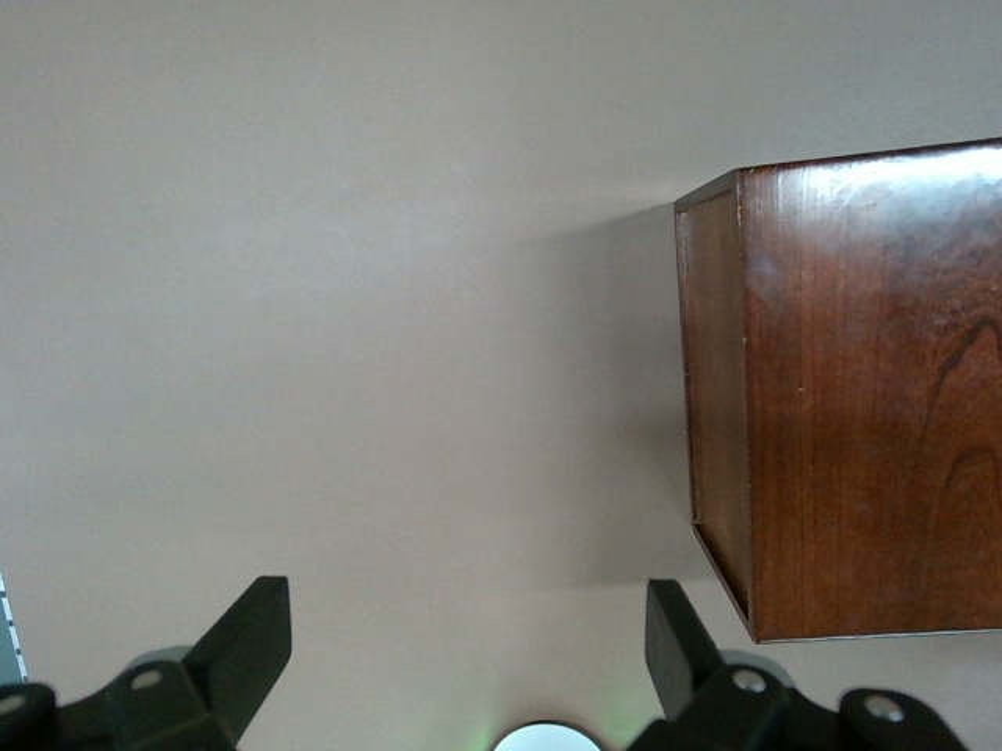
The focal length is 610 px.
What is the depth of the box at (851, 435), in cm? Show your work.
Actual size ≈ 33.6 cm
Opposite edges: (837, 159), (862, 634)
Apparent size = √((862 - 837)² + (634 - 159)²) = 476 px
Distance from the camera = focal length × actual size / apparent size = 610 × 33.6 / 476 = 43.1 cm
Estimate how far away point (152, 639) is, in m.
0.73
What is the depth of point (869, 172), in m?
0.39
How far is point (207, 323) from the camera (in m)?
0.65
